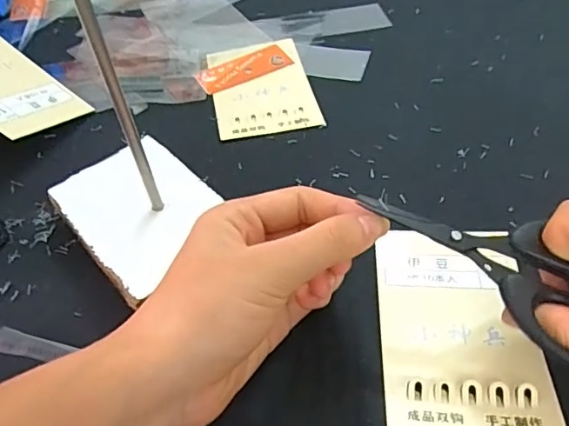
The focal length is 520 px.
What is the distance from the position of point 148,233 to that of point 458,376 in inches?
6.44

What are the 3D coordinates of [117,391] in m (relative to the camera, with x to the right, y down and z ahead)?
(-0.055, 0.059, 0.172)

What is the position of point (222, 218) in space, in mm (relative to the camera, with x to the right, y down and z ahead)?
(-26, 2, 222)

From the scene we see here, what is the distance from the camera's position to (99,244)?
0.865 ft

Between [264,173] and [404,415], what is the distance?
0.527ft

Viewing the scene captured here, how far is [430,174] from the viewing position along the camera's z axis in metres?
0.311

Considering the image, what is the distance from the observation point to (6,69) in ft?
1.178

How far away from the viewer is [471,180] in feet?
1.004

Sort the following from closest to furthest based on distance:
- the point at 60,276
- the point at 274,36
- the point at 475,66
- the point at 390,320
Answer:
the point at 390,320 < the point at 60,276 < the point at 475,66 < the point at 274,36

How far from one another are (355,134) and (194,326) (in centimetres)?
19.8

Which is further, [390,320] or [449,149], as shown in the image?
[449,149]

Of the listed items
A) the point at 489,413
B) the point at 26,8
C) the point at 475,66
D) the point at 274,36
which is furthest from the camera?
the point at 26,8

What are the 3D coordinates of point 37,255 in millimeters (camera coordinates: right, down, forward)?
(-134, 23, 284)

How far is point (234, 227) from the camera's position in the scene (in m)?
0.220

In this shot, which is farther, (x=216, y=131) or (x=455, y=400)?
(x=216, y=131)

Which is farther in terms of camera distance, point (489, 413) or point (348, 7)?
point (348, 7)

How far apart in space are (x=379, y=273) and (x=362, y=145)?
9.8 centimetres

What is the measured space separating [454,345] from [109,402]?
14.6 cm

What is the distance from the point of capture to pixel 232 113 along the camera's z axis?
0.358m

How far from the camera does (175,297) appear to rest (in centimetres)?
18.5

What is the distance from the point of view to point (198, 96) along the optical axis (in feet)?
1.237

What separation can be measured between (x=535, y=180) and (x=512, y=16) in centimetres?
19.3

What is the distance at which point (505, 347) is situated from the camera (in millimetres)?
231
